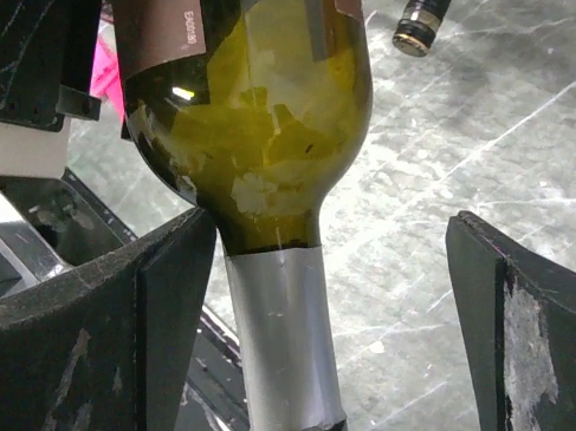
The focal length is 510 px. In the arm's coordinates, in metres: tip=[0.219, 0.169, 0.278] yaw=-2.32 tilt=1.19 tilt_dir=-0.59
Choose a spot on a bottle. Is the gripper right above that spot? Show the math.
Bottle: at (239, 8)
Spot straight below the gripper: (331, 218)
Offset right in the picture ≈ -0.006 m
Offset up in the picture ≈ 0.046 m
Picture right, in the arm's axes = (cos(yaw), sin(yaw)) = (cos(-2.32), sin(-2.32)) = (-0.681, -0.732)
Picture up, in the arm's axes = (-sin(yaw), cos(yaw)) = (0.732, -0.681)
Move = offset right × picture right + offset up × picture up = -0.006 × (-0.681, -0.732) + 0.046 × (0.732, -0.681) = (0.038, -0.027) m
New position = tip + move = (0.219, 0.169) + (0.038, -0.027) = (0.257, 0.142) m
Length of the move = √(0.038² + (-0.027)²) = 0.047 m
Lined up (within 0.02 m)? 0.047 ≥ 0.02, so no
